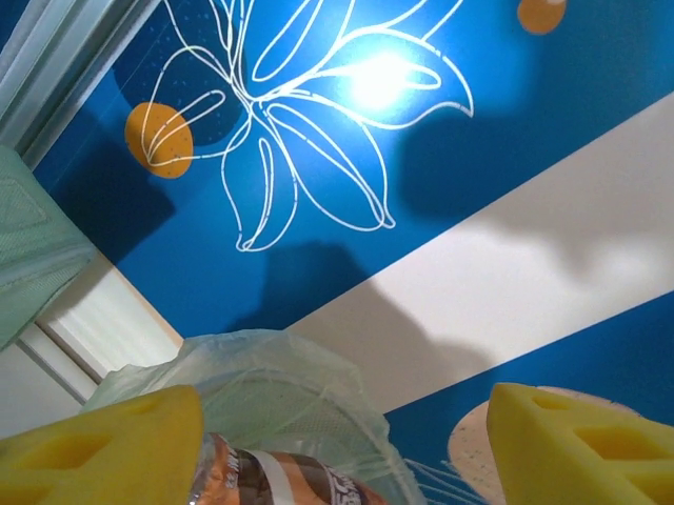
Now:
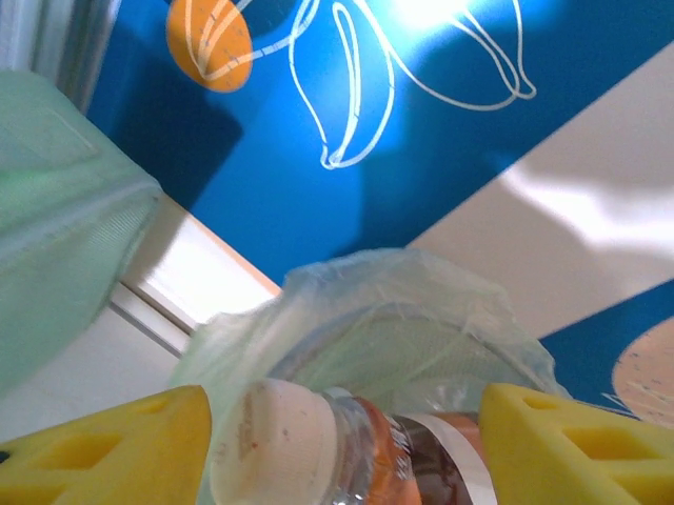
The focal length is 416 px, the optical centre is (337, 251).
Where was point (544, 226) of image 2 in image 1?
[400, 320]
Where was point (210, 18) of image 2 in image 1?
[164, 125]
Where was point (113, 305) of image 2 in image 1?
[20, 342]
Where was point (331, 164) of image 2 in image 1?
[243, 248]
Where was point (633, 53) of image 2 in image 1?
[455, 212]
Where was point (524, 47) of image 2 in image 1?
[388, 194]
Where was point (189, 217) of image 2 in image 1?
[113, 270]
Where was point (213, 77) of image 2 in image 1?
[157, 165]
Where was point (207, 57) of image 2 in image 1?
[155, 150]
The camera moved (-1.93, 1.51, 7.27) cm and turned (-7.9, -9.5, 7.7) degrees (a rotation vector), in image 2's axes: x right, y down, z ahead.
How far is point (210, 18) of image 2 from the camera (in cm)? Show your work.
Match in image 1: (164, 125)
Lens distortion: small
Without the rotation = (164, 125) rotated by (7.9, 9.5, -7.7) degrees = (215, 89)
Parallax in y = 89 − 18 = 71 px
Pixels from centre = 89 − 251 = -162 px
Depth = (focal length × move down − pixels from centre × move ahead) / parallax = (416 × 1.51 − (-162) × 7.27) / 71 = (628.16 − (-1177.74)) / 71 = 1805.9 / 71 = 25.4 cm
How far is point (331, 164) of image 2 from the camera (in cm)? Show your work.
Match in image 1: (243, 248)
Lens distortion: small
Without the rotation = (243, 248) rotated by (7.9, 9.5, -7.7) degrees = (310, 199)
Parallax in y = 199 − 164 = 35 px
Pixels from centre = 199 − 251 = -52 px
Depth = (focal length × move down − pixels from centre × move ahead) / parallax = (416 × 1.51 − (-52) × 7.27) / 35 = (628.16 − (-378.04)) / 35 = 1006.2 / 35 = 28.7 cm
